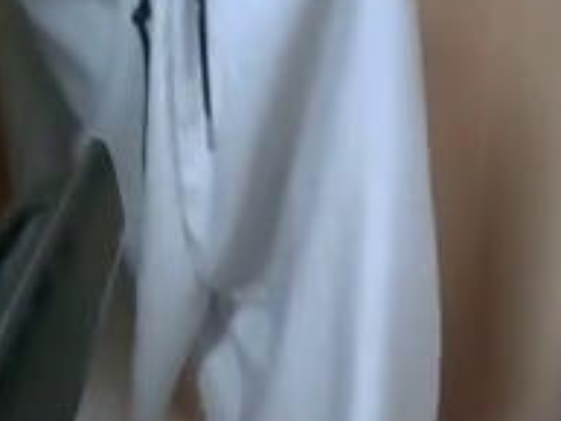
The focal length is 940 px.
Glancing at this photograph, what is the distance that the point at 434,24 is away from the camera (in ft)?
2.360

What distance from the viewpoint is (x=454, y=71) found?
742 millimetres

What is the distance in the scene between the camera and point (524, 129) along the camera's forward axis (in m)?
0.773

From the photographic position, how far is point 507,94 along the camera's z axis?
75.3 centimetres
